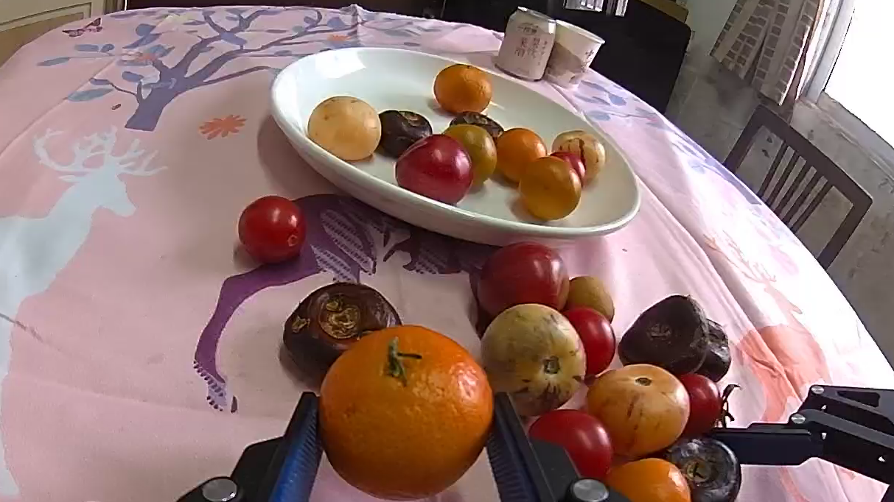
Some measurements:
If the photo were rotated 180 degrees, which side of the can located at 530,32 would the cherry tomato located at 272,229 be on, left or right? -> right
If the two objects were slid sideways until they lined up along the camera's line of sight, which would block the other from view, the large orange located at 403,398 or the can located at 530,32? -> the large orange
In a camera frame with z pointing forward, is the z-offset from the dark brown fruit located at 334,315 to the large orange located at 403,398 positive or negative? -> negative
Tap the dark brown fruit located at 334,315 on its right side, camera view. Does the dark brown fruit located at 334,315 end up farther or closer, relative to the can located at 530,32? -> farther
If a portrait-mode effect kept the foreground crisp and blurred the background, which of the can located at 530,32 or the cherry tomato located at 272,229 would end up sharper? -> the cherry tomato
